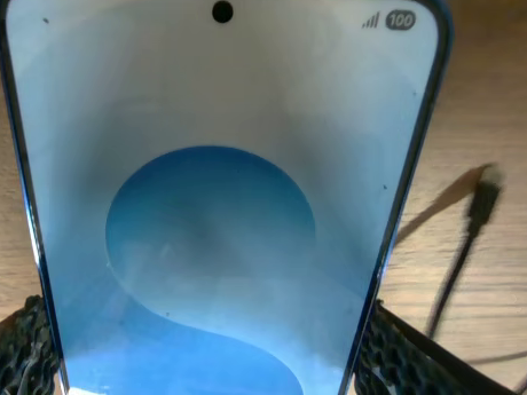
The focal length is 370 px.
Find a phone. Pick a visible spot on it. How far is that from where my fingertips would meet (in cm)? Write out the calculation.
Where the fingertips would meet: at (211, 321), depth ≈ 9.5 cm
Phone: at (220, 103), depth ≈ 6.6 cm
Ahead = object depth - fingertip depth = 6.6 - 9.5 = -2.9 cm
Right of the fingertips ≈ 0.2 cm
Down from the fingertips ≈ -4.9 cm
Total distance = √(ahead² + right² + down²) = √((-2.9)² + 0.2² + (-4.9)²) = 5.7 cm
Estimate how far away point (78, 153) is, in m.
0.071
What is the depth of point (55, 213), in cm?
7.6
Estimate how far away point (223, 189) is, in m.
0.073
